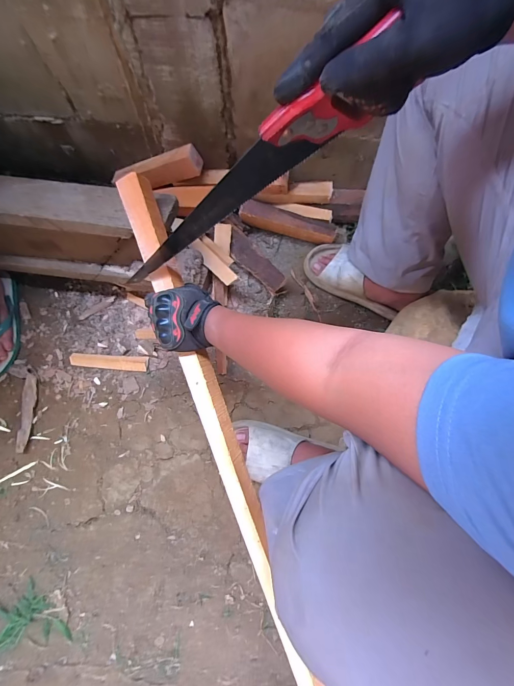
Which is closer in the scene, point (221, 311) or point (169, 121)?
point (221, 311)

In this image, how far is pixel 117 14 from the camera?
0.46 meters

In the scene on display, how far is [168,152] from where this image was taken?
686mm

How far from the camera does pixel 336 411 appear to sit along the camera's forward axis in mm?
253

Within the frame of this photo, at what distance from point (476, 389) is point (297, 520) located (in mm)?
151

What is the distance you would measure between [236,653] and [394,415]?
0.73 meters

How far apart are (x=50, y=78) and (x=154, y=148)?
0.669ft

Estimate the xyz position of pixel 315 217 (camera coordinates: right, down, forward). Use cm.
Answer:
(14.3, -30.8, 74.3)

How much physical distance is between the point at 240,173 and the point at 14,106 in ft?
2.08

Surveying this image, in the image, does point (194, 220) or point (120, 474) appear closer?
point (194, 220)

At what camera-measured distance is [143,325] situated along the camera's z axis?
0.75m

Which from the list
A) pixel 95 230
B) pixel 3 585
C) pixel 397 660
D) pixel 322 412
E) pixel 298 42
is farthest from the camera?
pixel 3 585

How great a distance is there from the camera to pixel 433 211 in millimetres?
498

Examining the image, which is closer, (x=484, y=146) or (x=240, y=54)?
(x=484, y=146)

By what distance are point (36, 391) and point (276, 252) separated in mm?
669

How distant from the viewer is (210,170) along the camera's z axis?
0.72 m

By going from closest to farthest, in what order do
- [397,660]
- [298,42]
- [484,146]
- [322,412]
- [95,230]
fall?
1. [397,660]
2. [322,412]
3. [484,146]
4. [298,42]
5. [95,230]

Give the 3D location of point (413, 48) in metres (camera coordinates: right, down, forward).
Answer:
(0.117, -0.220, 0.226)

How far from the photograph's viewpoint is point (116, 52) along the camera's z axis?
50.9 centimetres

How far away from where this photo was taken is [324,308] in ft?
2.51

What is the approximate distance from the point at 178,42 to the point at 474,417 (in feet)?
2.17

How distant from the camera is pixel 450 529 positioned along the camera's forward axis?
0.17 m

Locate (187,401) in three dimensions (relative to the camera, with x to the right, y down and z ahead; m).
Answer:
(-0.163, 0.139, 0.716)
